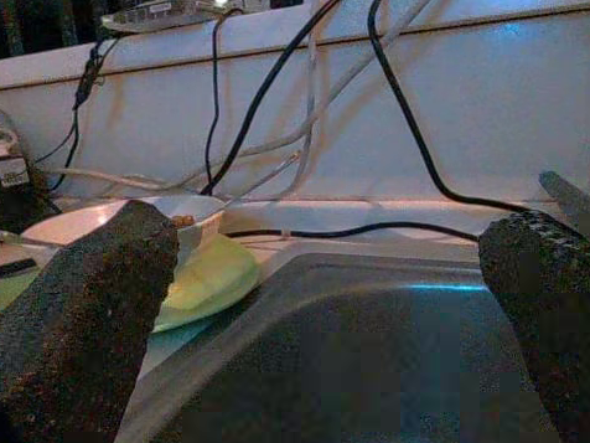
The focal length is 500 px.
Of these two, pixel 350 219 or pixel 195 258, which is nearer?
pixel 195 258

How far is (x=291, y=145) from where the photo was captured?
497 mm

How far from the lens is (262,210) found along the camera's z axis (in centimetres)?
53.6

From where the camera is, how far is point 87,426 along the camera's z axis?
70 millimetres

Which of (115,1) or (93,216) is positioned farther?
(115,1)

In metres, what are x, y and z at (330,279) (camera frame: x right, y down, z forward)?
(0.029, 0.048, 0.413)

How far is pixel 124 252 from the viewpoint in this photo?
0.264ft

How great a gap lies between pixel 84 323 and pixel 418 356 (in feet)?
1.176

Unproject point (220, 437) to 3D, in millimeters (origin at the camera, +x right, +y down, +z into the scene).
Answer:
(-44, 125, 299)

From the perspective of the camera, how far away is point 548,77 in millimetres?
392

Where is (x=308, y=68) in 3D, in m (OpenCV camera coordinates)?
(0.012, -0.143, 0.463)

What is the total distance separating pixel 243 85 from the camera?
506 mm

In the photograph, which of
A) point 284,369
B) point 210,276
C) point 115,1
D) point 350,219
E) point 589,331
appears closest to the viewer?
point 589,331

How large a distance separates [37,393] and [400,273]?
0.365 m

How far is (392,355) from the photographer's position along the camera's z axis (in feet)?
1.291

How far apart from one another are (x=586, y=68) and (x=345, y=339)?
0.283 metres

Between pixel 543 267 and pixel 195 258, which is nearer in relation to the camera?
pixel 543 267

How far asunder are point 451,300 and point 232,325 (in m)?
0.164

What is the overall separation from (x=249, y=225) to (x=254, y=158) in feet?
0.245

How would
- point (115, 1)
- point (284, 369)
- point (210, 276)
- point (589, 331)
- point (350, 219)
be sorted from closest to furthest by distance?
point (589, 331), point (284, 369), point (210, 276), point (350, 219), point (115, 1)

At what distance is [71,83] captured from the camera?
2.053 feet

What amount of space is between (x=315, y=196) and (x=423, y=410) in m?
0.223

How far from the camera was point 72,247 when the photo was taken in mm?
79
